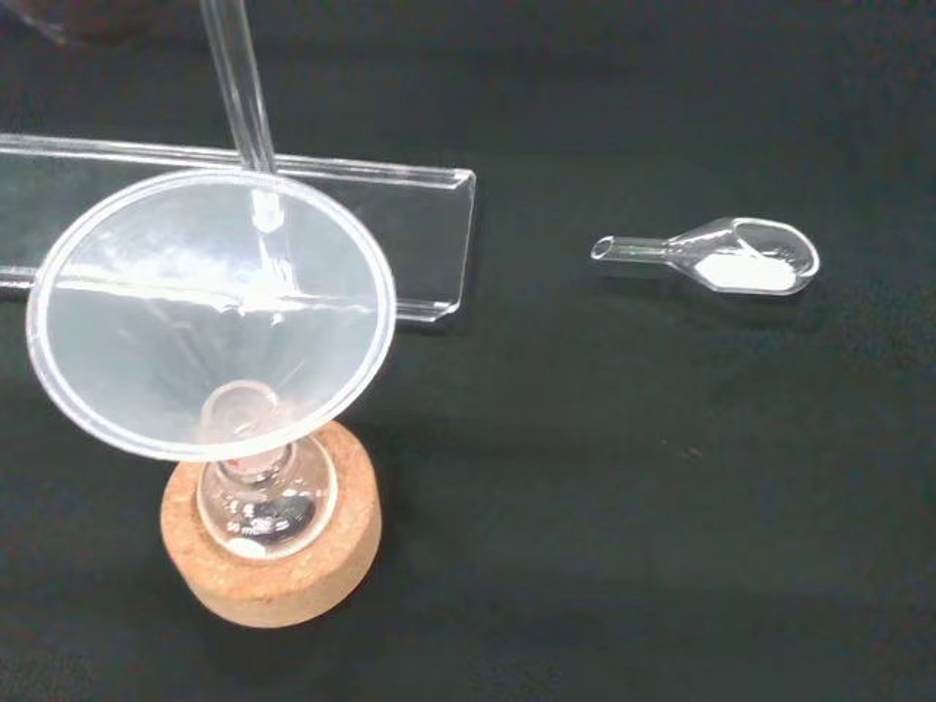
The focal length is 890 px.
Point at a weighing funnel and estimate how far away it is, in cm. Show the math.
Position in the image: (731, 259)
Opposite edges: (593, 248), (819, 260)
Size in pixels = sqrt((819 - 593)**2 + (260 - 248)**2) = 226 px
Actual size ~ 10.7 cm
Distance from the camera = focal length * actual size / size in pixels = 890 * 10.7 / 226 = 42.1 cm
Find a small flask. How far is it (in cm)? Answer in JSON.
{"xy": [265, 500], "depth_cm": 32.4}
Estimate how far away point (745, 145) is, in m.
0.501
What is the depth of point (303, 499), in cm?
33.0
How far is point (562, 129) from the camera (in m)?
0.506
